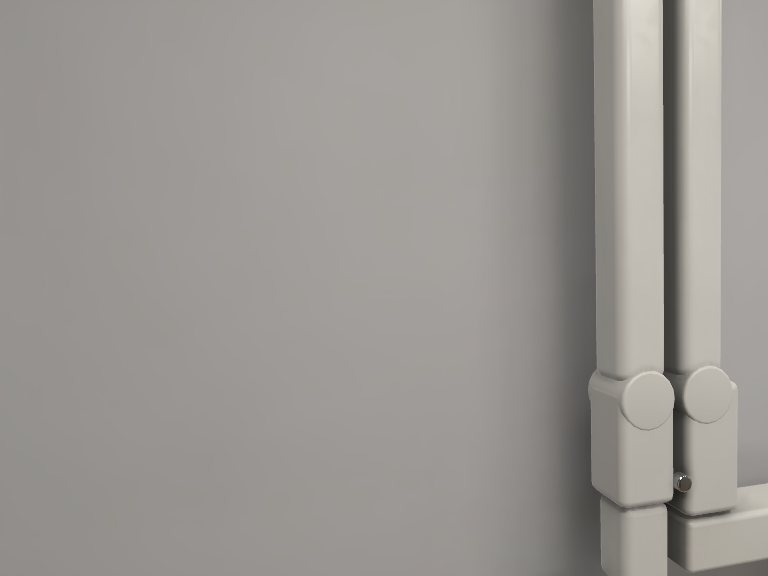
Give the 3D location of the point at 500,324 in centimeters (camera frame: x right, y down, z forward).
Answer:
(12.6, 3.9, 54.9)

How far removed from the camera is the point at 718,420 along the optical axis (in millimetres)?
479

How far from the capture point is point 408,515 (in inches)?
21.11

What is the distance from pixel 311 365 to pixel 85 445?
217mm

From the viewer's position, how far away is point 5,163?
444 millimetres

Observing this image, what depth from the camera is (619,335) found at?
463 mm

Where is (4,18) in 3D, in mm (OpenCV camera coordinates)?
(-329, -233, 439)

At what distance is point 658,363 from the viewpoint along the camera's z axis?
466 millimetres

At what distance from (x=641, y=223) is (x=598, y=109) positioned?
0.379 ft

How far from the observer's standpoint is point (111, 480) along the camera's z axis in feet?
1.554

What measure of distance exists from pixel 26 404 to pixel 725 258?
757mm

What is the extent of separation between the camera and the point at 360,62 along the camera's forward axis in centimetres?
50.5

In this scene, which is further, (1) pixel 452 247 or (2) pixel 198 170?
(1) pixel 452 247

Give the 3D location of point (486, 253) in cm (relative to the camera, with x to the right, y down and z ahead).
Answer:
(10.9, -3.7, 54.2)

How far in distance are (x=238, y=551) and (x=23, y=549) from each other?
0.189m

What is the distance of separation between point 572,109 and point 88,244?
50.8 cm

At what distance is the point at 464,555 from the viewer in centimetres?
55.2

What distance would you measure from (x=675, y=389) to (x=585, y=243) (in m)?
0.177

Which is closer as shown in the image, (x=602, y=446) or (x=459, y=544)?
(x=602, y=446)

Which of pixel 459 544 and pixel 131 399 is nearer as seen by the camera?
pixel 131 399

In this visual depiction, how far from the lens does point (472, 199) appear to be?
1.757 ft
